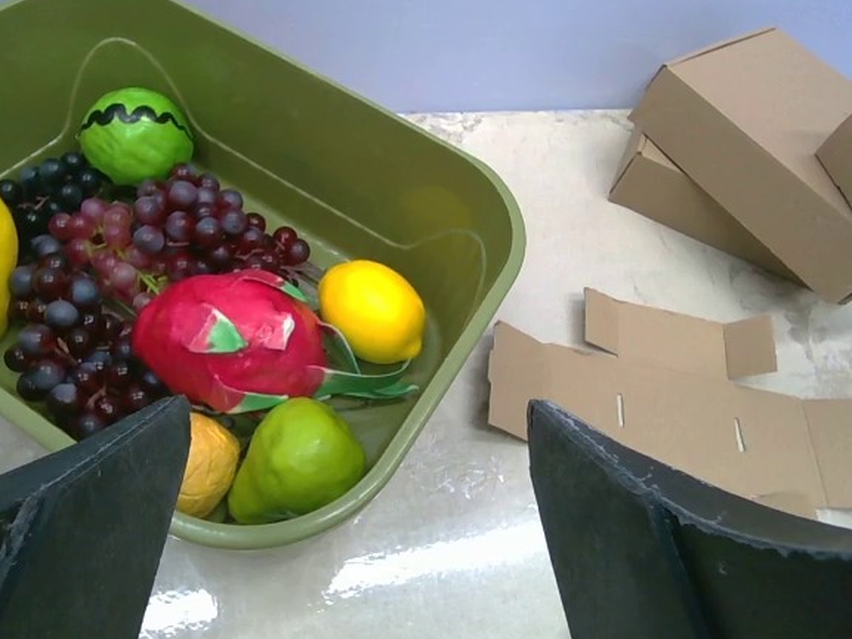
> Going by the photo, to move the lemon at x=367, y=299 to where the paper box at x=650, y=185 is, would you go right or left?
right
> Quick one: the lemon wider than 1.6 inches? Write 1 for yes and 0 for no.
1
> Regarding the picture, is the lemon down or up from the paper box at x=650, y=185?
down
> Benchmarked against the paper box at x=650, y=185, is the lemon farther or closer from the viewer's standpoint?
closer
